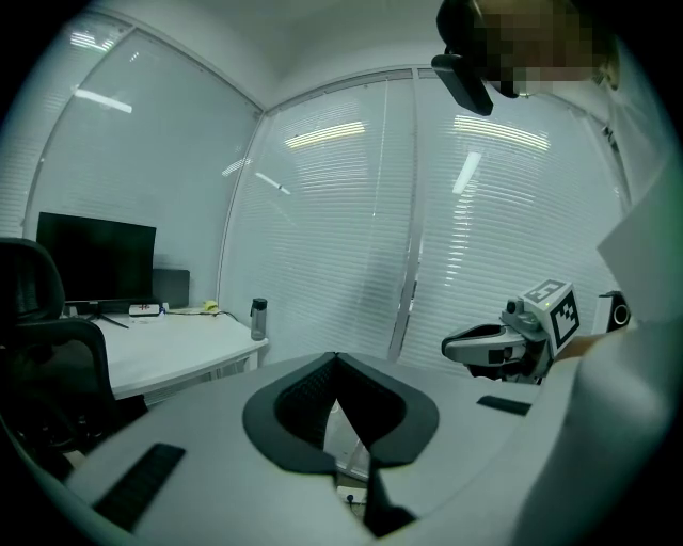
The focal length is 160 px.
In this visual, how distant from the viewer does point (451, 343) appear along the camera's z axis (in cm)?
16.8

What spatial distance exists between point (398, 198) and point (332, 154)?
42.3cm

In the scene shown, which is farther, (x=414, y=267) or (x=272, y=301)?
(x=272, y=301)

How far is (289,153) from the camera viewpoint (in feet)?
2.690

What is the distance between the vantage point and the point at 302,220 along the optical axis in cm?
75.4

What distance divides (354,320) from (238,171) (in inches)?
51.43

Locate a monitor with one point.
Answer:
[96, 256]

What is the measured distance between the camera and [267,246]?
84.7 cm

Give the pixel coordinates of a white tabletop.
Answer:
(181,347)

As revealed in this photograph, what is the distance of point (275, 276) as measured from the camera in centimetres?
81.3

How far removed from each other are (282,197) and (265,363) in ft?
3.177

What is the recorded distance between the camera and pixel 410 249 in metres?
0.560

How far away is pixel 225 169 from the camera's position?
878 mm

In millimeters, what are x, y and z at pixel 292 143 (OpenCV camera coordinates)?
(-287, -802, 811)

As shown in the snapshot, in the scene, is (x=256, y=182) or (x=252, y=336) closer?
(x=252, y=336)

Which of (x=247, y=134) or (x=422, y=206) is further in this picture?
(x=247, y=134)

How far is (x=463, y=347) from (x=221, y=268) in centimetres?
132.7

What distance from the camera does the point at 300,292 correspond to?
74.7 centimetres

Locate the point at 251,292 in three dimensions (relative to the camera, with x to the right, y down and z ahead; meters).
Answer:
(-0.531, 0.116, 0.895)

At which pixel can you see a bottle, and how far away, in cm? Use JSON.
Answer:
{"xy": [257, 318], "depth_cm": 70.5}
